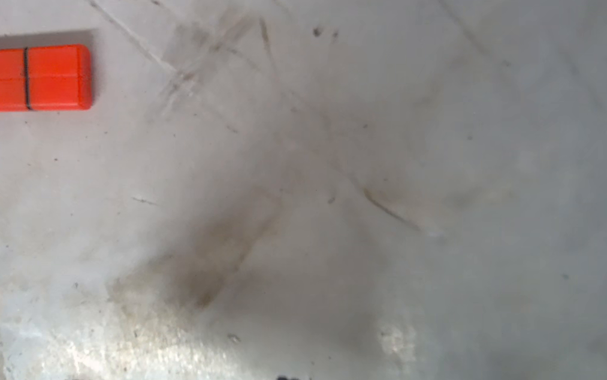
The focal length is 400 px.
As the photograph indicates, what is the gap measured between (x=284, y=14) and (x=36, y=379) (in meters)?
0.131

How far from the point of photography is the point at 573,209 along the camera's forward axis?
0.376ft

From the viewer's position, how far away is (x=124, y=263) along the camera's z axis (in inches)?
4.45

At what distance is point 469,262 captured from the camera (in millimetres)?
116

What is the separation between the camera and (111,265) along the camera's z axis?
0.371ft

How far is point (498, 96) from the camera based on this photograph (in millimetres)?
110

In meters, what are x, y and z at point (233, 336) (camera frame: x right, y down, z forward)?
(-0.021, 0.039, 0.117)

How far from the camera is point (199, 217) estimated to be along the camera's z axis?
11.2 cm

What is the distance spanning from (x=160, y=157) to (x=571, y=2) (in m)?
0.101

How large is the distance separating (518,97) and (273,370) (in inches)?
3.49

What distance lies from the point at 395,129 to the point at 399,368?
0.192 feet

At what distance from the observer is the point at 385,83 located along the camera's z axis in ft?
0.356

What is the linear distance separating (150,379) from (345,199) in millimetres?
77

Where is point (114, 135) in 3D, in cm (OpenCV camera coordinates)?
(-5.5, -1.5, 10.7)

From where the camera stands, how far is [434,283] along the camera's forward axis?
0.116m

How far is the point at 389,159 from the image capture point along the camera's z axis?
111 mm

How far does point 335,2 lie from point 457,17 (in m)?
0.027

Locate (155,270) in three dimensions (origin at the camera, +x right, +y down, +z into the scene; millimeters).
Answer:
(-44, 22, 114)
